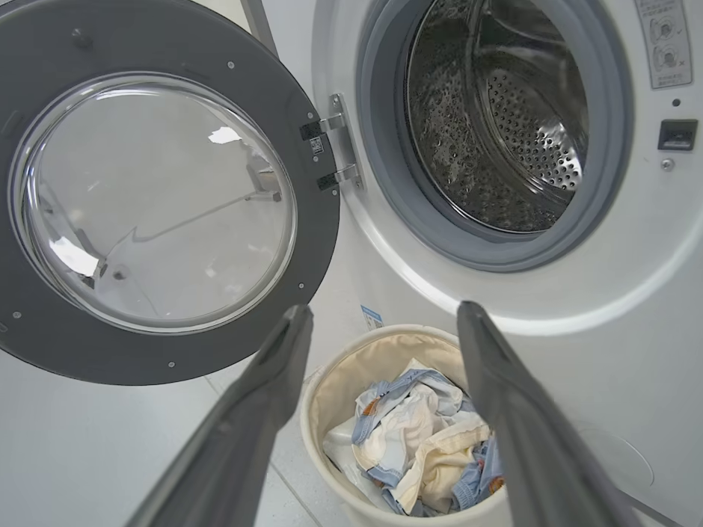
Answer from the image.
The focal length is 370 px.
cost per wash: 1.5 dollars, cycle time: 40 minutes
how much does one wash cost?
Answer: one wash costs 1.5 dollars.
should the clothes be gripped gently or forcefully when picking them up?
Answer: gently
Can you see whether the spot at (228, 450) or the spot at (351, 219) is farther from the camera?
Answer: The spot at (351, 219).
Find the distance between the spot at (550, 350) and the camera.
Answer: 41 cm.
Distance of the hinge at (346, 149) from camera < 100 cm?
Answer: Yep.
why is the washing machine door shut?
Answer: it's actually wide open
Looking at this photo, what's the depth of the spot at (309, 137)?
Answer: 52 cm.
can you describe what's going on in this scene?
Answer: a front-loading washing machine stands with its round door swung open, showing a metal drum that looks empty. below it is a cream-coloured basket holding a pile of light and blue clothes. two dark gripper fingers reach in from the bottom of the view.
